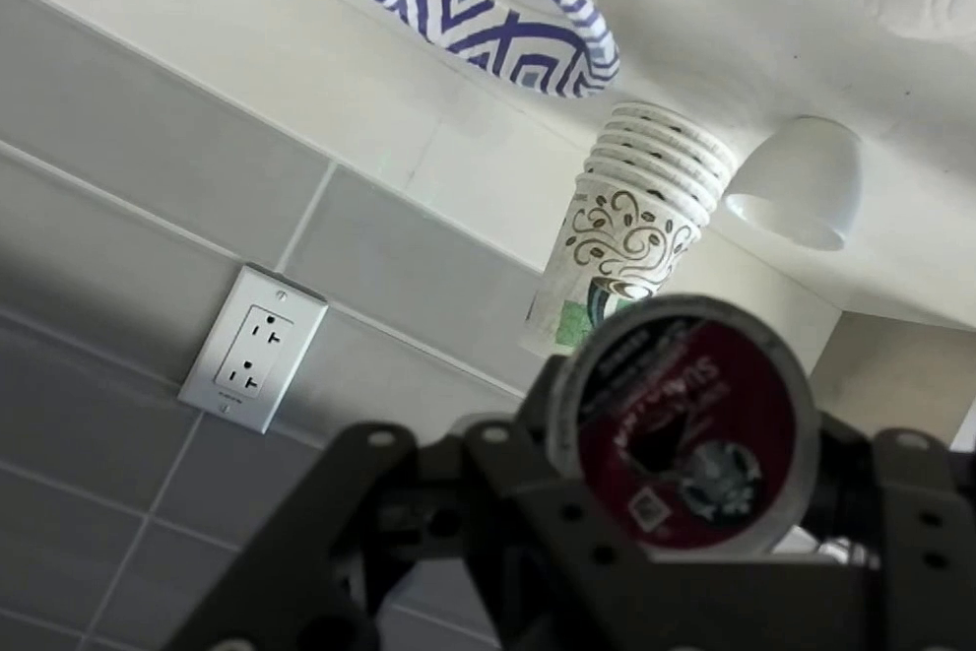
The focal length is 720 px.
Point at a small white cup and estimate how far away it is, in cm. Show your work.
Location: (803, 177)
Opposite edges: (777, 235), (828, 120)
Span in the image = √((828 - 777)² + (235 - 120)²) = 126 px
Real span ≈ 6.0 cm
Distance = focal length × real span / span in the image = 720 × 6.0 / 126 = 34.3 cm
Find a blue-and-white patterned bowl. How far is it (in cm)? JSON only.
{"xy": [510, 39], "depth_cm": 38.0}
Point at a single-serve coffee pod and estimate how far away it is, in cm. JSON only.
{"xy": [689, 427], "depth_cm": 14.3}
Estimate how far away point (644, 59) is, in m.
0.379
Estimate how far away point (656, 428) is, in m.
0.143
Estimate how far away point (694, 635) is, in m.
0.072
